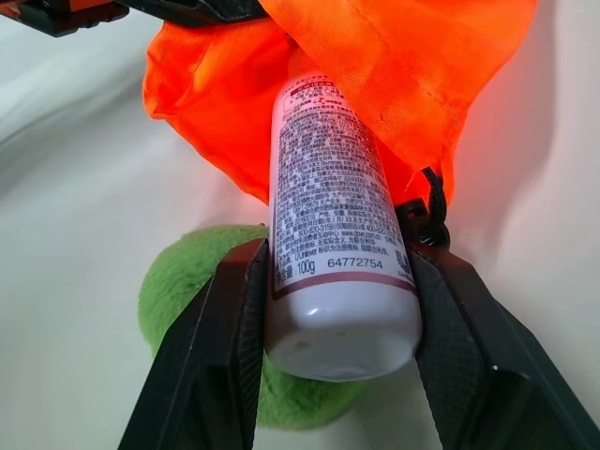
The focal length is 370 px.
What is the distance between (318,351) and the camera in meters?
0.076

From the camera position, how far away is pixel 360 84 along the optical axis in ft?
0.317

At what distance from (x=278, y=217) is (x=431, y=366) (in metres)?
0.047

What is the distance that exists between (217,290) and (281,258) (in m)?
0.017

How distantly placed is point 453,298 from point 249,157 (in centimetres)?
9.8

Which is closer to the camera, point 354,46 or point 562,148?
point 354,46

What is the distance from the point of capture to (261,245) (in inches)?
3.50

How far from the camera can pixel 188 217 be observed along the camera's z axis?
0.493 ft

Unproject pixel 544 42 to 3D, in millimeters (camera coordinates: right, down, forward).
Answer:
(105, -76, 154)

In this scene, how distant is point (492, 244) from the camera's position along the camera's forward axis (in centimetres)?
11.1

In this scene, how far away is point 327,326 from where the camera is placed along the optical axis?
71mm

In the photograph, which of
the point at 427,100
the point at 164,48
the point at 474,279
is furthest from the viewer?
the point at 164,48

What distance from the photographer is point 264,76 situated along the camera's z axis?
0.138m

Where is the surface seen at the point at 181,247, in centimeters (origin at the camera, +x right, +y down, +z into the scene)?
(-3.6, 0.7, 11.8)

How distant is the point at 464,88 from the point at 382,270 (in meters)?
0.055

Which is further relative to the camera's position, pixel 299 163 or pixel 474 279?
pixel 299 163

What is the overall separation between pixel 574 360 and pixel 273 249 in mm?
76

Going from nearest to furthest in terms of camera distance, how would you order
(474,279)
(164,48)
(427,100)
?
(474,279) → (427,100) → (164,48)

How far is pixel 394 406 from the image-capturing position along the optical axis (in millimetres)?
87

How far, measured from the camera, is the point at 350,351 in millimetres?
76

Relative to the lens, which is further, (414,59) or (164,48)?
(164,48)

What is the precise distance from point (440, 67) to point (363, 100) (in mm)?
21

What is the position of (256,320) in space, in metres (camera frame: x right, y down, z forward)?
(-0.008, 0.019, 0.075)
